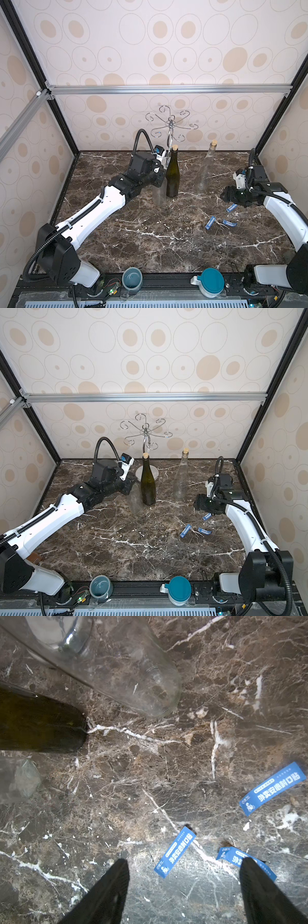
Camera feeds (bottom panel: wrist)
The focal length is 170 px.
extra depth of the surface at (202, 803) over the surface at (252, 751) (cm) ... 3.0
distant one of the surface at (184, 866), the surface at (109, 772) ... surface at (109, 772)
more distant: the surface at (26, 762) or the surface at (299, 850) ... surface at (26, 762)
the surface at (299, 850)–the surface at (184, 866) distance (cm) ... 14.4
the surface at (7, 692) depth (cm) ... 22.0
3D distance between the surface at (26, 762) and the surface at (109, 772) (cm) ... 19.1
